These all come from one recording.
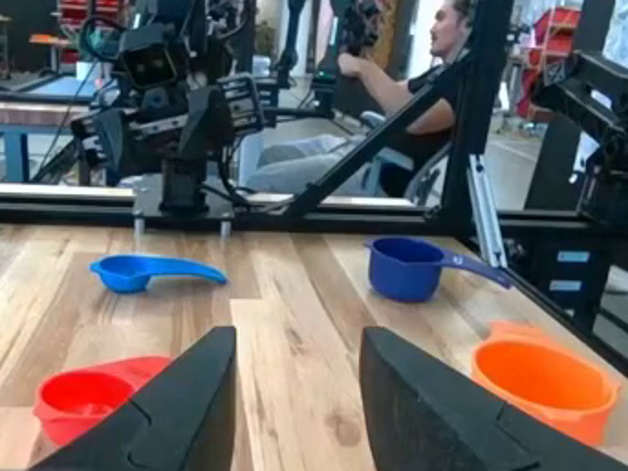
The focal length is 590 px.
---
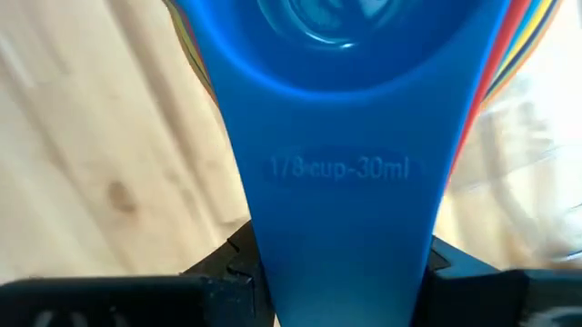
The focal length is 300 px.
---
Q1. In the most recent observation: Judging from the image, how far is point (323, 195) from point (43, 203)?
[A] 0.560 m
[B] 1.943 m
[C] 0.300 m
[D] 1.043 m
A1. C

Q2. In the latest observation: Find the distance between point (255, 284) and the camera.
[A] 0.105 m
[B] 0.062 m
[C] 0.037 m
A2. B

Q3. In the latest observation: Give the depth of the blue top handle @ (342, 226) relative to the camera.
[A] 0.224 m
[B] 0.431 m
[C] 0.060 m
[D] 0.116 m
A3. C

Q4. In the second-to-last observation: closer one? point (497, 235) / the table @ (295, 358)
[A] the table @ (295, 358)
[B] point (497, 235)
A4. A

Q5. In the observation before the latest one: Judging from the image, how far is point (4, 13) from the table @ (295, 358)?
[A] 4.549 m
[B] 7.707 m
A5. A

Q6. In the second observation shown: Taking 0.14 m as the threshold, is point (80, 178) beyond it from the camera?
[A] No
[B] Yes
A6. B

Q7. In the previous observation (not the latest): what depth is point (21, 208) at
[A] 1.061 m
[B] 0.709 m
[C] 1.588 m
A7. B

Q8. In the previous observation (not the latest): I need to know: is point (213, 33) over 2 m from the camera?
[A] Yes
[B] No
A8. B

